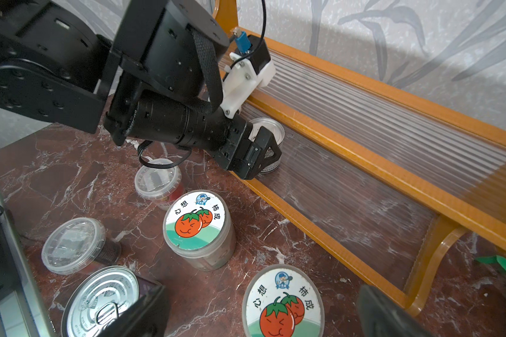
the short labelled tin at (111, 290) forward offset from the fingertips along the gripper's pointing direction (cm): 8.2
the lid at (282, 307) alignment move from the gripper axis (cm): right: 1.9, down: 11.2
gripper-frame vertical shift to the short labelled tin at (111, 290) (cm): down: 11.2
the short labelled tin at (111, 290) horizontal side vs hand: left
